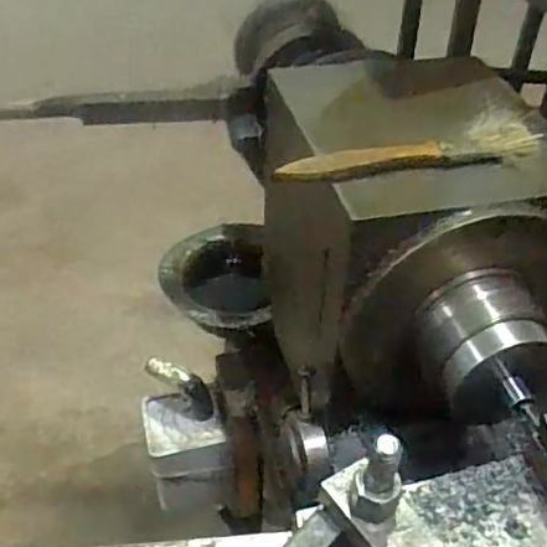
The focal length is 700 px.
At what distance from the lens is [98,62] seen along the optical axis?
3.763 ft

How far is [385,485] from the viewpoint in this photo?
277 mm

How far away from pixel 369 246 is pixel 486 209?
6.5cm

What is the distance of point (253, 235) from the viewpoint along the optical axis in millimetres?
779

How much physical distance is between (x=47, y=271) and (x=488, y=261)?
1747 millimetres

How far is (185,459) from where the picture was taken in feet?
2.275

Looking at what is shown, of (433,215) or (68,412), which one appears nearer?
(433,215)

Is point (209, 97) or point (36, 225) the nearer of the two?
point (209, 97)

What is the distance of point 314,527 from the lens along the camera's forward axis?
0.301 meters

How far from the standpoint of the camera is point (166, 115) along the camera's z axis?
62.6 centimetres

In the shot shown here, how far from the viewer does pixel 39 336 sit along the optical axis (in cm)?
181.7

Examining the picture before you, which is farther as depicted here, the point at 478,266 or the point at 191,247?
the point at 191,247

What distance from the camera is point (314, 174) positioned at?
1.215 ft

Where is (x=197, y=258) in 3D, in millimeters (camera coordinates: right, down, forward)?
(-85, -16, 796)

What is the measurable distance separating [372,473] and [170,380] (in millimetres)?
442

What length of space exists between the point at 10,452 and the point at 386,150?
135.4cm

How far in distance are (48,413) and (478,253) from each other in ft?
4.496

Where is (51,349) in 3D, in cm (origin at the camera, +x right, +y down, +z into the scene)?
(-54.2, 18.6, 173.4)

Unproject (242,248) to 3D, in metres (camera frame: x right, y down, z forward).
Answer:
(-0.034, -0.027, 0.788)

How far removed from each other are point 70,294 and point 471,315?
1.673 meters

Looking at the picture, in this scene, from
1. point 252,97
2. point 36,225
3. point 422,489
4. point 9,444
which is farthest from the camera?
point 36,225

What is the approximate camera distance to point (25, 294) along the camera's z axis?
191.2 centimetres

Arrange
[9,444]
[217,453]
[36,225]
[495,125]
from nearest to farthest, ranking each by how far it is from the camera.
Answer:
[495,125] < [217,453] < [9,444] < [36,225]
